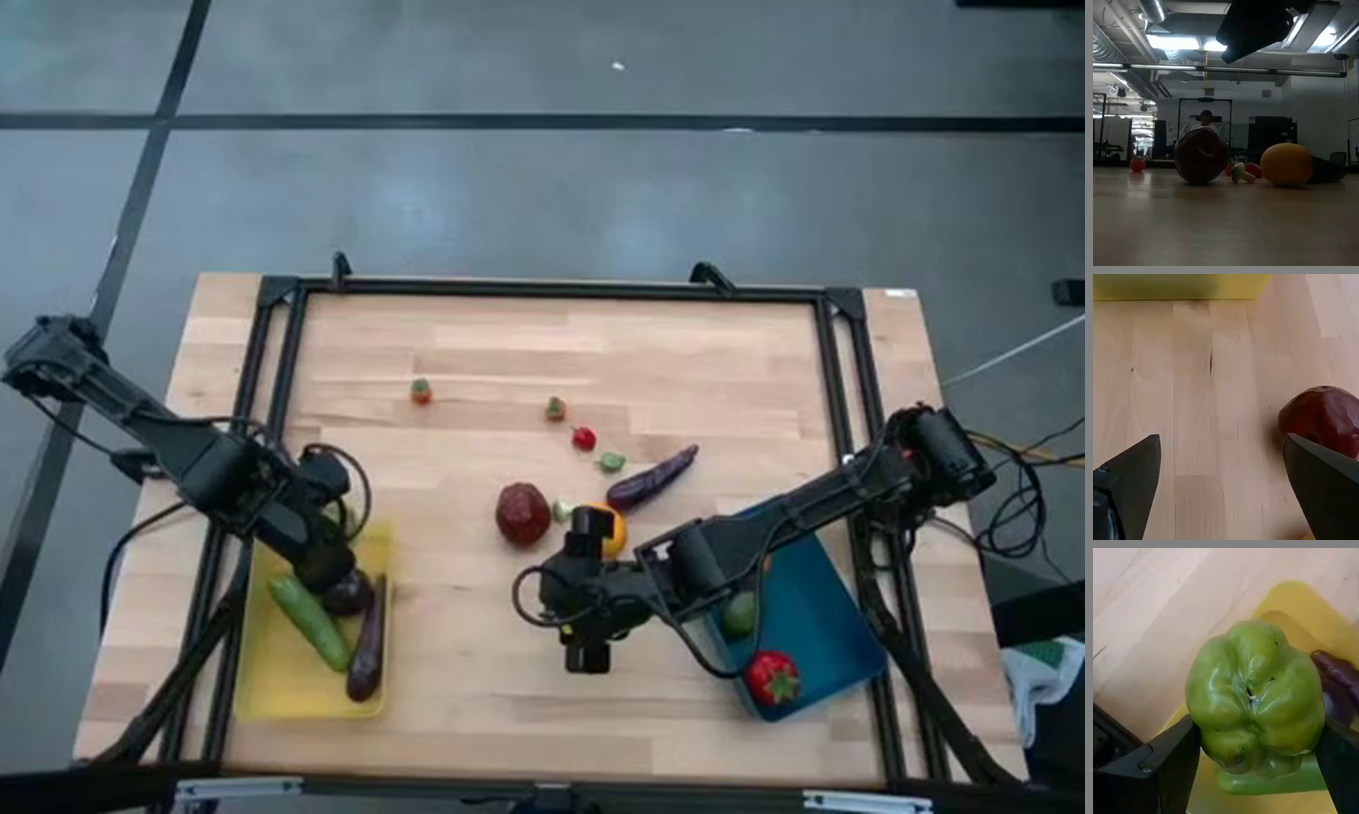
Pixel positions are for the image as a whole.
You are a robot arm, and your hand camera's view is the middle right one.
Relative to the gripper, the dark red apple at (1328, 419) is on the right.
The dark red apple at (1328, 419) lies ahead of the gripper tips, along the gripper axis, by 0.078 meters.
